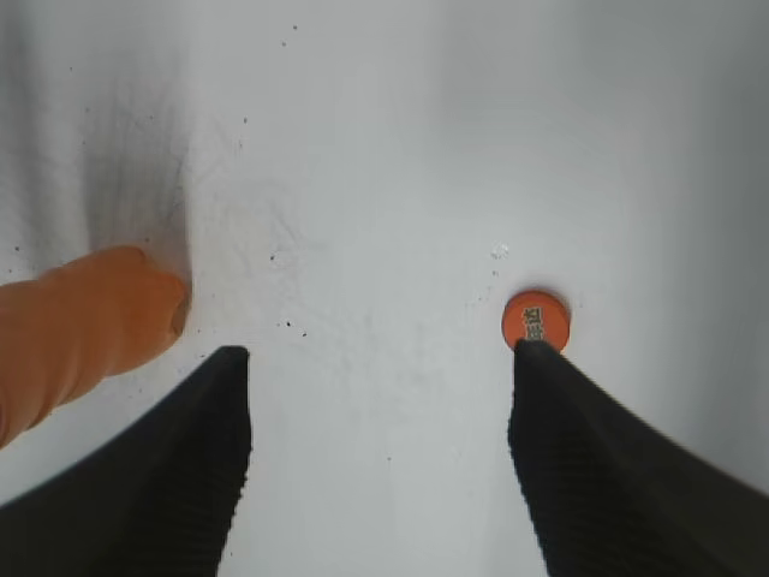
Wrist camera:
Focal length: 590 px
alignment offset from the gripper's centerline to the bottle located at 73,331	0.123 metres to the left; 0.051 metres down
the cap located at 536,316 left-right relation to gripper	right
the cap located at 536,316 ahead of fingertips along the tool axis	0.121 metres
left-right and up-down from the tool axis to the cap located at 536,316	0.069 metres to the right; 0.052 metres down
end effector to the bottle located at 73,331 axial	0.113 metres
